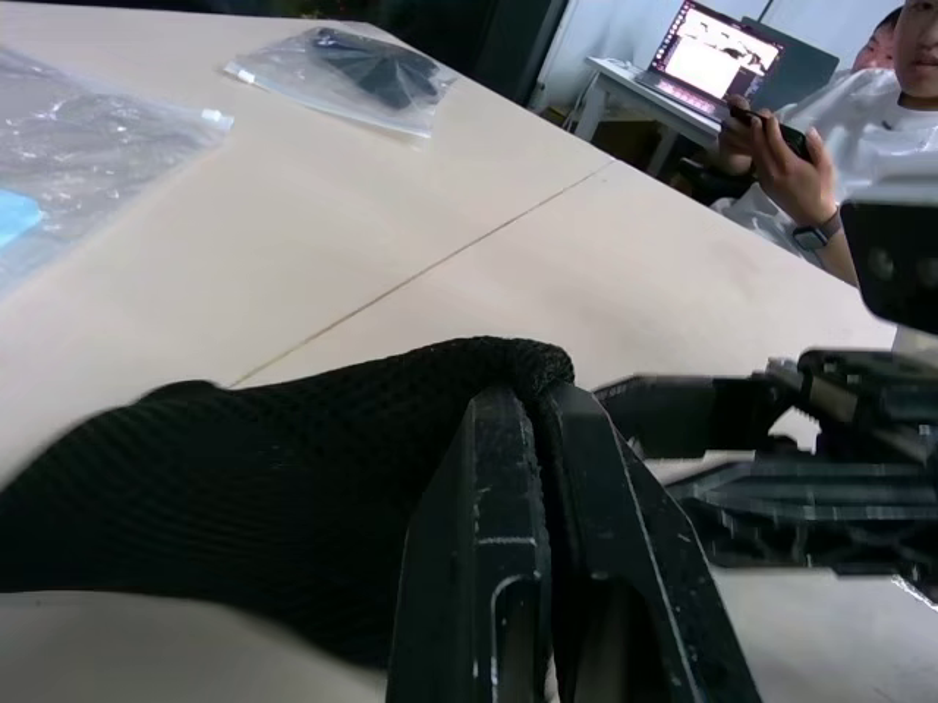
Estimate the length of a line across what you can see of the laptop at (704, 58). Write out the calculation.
Actual size ≈ 26.9 cm
Opposite edges: (665, 39), (760, 87)
Size in the image = √((760 − 665)² + (87 − 39)²) = 106 px
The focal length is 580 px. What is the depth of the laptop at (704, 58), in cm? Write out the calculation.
Depth = focal length × actual size / size in the image = 580 × 26.9 / 106 = 147.2 cm
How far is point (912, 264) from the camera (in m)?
0.147
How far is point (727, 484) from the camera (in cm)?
11.0
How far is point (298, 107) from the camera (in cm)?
46.6
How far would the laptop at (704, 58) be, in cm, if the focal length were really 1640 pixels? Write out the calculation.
Depth = focal length × actual size / size in the image = 1640 × 26.9 / 106 = 416.2 cm
